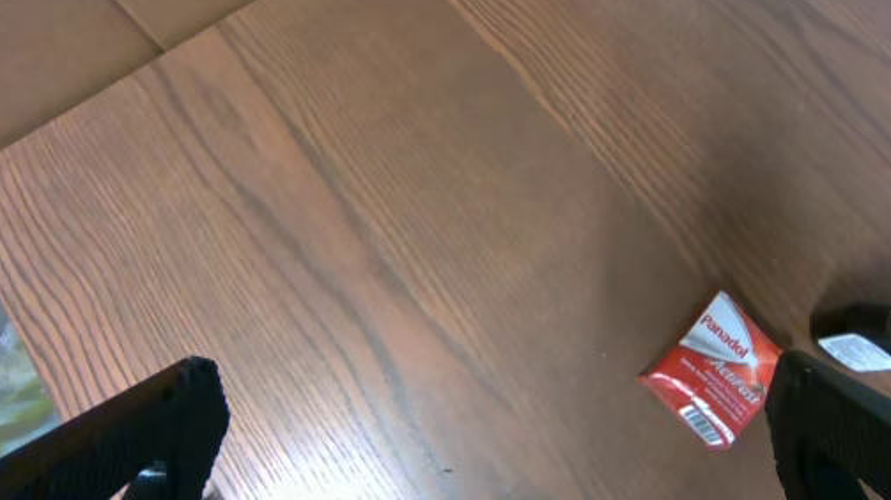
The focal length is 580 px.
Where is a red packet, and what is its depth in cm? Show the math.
Location: (712, 376)
Edge pixels: (680, 415), (761, 330)
Size in the image = √((761 - 680)² + (415 - 330)²) = 117 px
Actual size ≈ 8.4 cm
Depth = focal length · actual size / size in the image = 580 · 8.4 / 117 = 41.6 cm
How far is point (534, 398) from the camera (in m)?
0.427
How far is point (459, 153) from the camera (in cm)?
49.7
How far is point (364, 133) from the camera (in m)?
0.503
